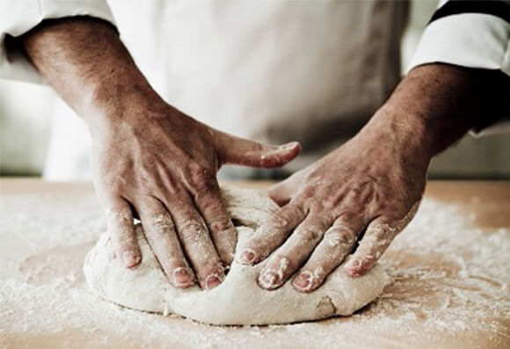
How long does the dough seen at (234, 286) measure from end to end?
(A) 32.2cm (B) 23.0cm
(B) 23.0cm
